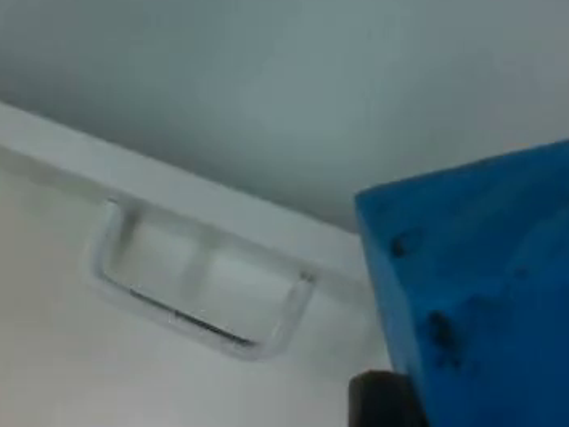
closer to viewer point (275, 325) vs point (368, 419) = point (368, 419)
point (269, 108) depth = 33.4 centimetres
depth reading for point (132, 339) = 31.2 centimetres
